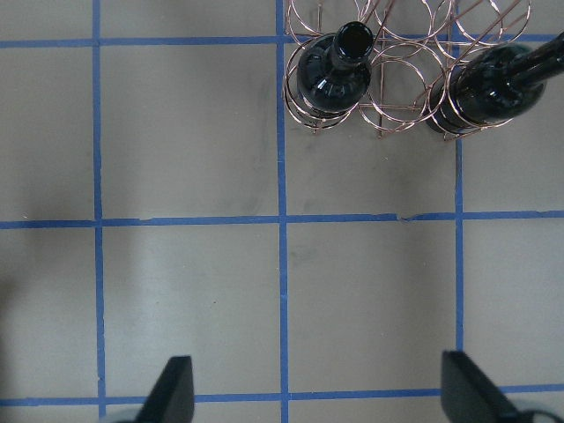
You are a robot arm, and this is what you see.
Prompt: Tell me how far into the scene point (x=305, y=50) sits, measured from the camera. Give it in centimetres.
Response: 38.3cm.

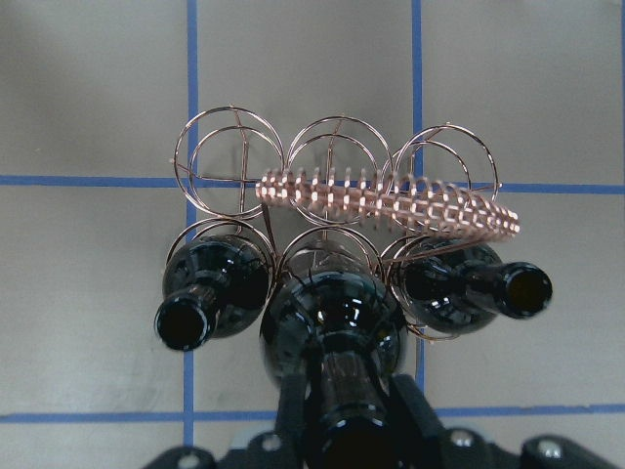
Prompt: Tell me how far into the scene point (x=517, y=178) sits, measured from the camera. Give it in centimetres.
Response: 48.0cm.

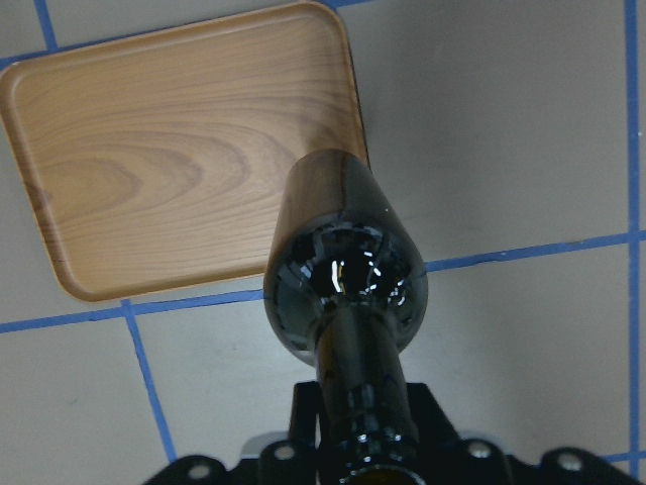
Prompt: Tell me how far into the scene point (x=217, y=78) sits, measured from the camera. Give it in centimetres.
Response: 40.2cm.

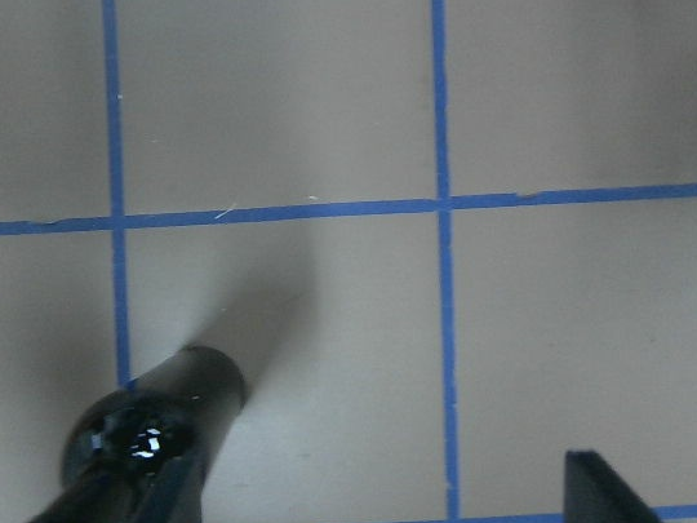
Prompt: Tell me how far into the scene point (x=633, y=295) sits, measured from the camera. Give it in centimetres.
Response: 44.6cm.

